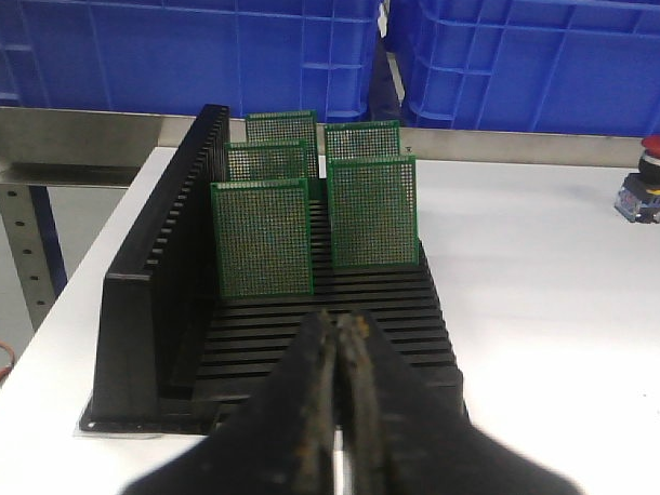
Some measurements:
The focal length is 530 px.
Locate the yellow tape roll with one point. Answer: No yellow tape roll in this image
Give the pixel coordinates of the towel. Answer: No towel in this image
Where in the image can you see a black slotted rack? Answer: (152, 305)
